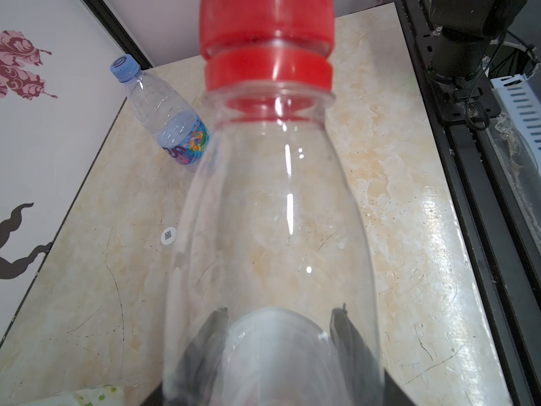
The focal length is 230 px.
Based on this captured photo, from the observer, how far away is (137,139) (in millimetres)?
537

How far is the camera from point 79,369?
0.339 metres

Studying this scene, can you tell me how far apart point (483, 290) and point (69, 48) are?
0.897 meters

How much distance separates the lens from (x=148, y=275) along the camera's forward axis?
37.0 centimetres

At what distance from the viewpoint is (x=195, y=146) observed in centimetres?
38.3

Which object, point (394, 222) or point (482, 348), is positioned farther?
point (394, 222)

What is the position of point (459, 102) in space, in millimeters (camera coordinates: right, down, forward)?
(279, -139, 323)

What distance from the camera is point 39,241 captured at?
19.14 inches

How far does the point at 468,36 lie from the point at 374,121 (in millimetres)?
141

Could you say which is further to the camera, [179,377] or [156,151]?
[156,151]

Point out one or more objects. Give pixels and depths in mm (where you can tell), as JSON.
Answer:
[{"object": "squat bluish bottle", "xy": [172, 119], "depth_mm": 340}, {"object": "clear bottle", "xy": [271, 218]}]

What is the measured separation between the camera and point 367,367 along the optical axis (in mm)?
64

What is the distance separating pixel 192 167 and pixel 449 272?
0.405 m

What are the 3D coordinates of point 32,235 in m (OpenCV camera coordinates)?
(-0.489, 0.062, 0.478)

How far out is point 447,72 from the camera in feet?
1.077

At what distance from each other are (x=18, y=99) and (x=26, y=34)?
5.42 inches

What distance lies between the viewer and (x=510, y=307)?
0.743 ft

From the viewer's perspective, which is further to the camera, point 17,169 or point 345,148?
point 17,169
